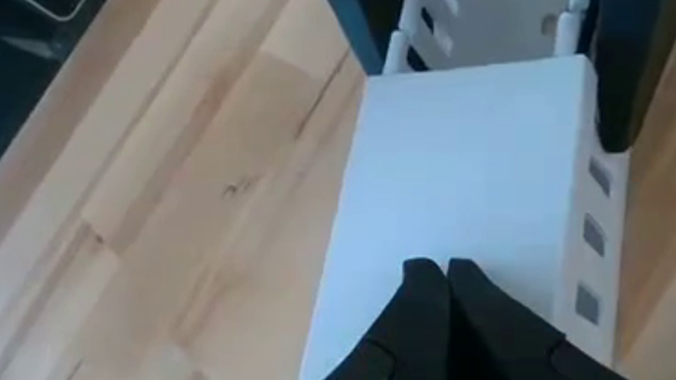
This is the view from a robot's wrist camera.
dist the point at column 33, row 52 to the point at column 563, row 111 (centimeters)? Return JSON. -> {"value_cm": 30.0}
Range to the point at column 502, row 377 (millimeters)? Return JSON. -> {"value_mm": 66}
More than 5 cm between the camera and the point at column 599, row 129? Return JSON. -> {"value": true}
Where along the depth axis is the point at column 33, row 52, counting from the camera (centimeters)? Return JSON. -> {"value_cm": 32.1}
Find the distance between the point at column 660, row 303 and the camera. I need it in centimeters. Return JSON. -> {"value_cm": 11.1}
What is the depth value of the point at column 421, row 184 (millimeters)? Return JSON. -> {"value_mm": 110}
